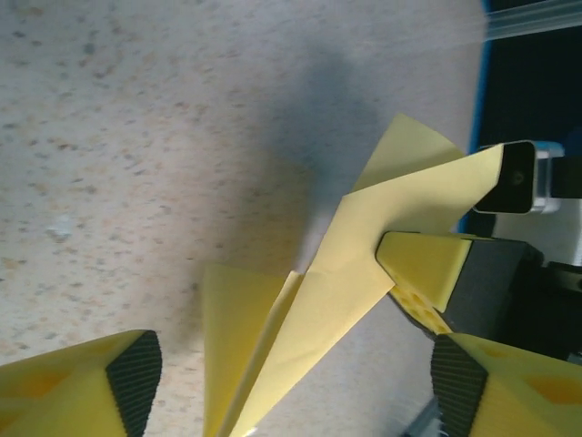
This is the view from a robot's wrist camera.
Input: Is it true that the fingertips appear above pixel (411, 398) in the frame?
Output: Yes.
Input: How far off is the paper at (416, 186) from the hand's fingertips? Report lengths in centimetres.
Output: 11.4 cm.
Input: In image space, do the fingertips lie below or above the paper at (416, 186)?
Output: Below.
